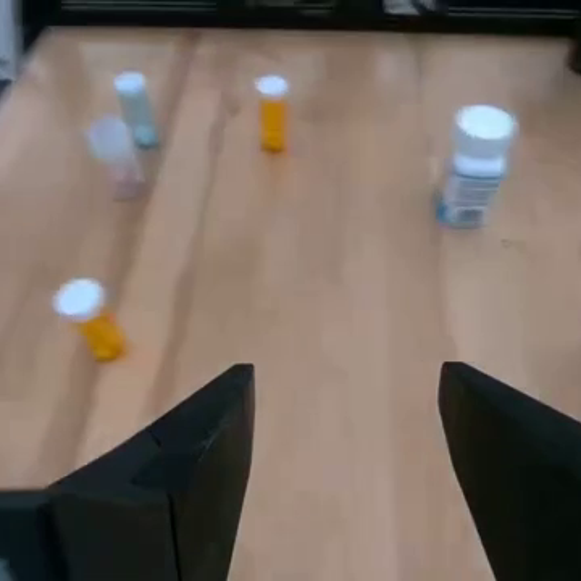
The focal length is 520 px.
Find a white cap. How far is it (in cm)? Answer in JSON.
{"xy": [484, 126], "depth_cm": 35.8}
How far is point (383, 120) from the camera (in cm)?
49.5
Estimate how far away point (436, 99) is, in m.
0.51
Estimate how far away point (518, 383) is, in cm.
33.6
